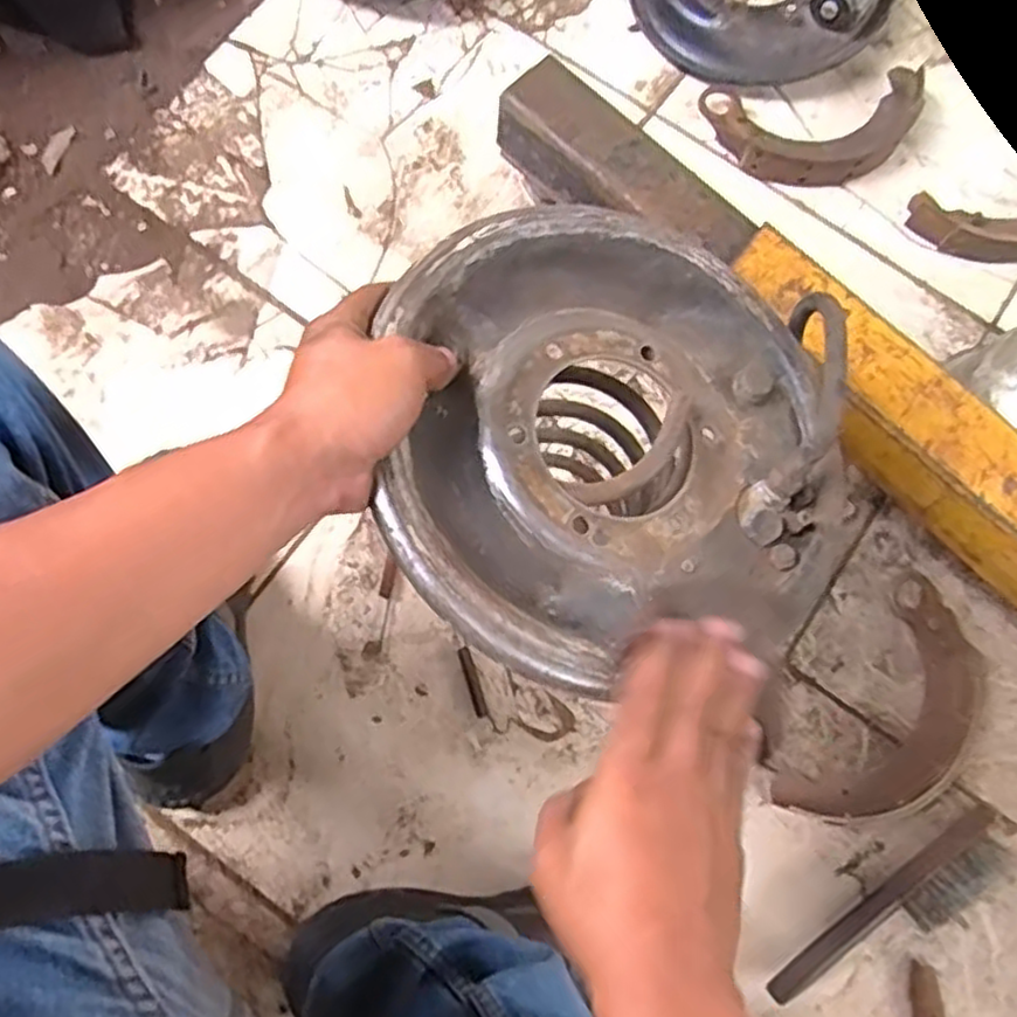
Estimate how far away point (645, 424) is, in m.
0.394
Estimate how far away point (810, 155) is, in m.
0.825
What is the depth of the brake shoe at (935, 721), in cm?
68.6
